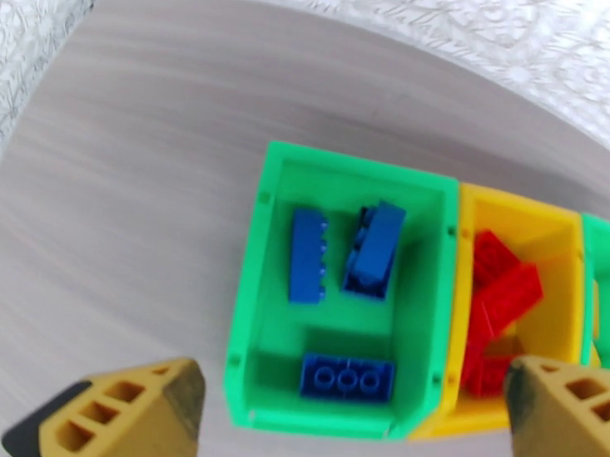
In image terms, to be aligned with the gripper, the green plastic bin near (404, 329) must travel to the left.
The position of the green plastic bin near (404, 329), relative to the blue brick near (339, 378) in the camera's left/right, up/down and forward/back directions, is 45mm right, 32mm up and 11mm forward.
